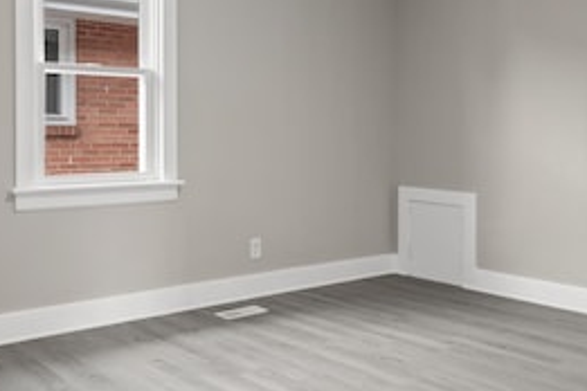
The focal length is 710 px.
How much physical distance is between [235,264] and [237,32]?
1.56m

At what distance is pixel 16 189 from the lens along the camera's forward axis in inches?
146

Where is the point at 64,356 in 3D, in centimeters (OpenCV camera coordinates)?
(-116, 80, 356)

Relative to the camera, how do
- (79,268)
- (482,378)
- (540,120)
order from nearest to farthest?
(482,378), (79,268), (540,120)

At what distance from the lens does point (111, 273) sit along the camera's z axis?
4.17 meters

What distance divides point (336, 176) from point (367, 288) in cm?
85

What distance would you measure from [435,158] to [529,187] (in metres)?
0.80

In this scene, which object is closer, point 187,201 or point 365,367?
point 365,367

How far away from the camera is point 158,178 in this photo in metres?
4.40

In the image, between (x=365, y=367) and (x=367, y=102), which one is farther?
(x=367, y=102)

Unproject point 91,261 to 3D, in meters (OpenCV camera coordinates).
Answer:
(-1.18, 0.38, 4.07)

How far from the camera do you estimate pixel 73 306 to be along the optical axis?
13.1ft

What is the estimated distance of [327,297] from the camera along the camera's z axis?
4.94 meters

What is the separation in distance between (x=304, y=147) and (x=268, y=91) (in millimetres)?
519

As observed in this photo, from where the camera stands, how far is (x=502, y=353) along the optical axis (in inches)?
149

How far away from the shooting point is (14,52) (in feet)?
12.0

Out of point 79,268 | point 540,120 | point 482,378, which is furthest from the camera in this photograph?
point 540,120

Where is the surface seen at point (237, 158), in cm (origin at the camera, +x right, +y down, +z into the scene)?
(-39, -26, 476)

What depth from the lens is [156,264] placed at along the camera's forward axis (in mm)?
4379

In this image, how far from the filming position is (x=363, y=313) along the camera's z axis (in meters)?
4.54

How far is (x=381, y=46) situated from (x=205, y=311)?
255cm

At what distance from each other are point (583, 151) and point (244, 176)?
218 centimetres

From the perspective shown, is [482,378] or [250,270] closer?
[482,378]
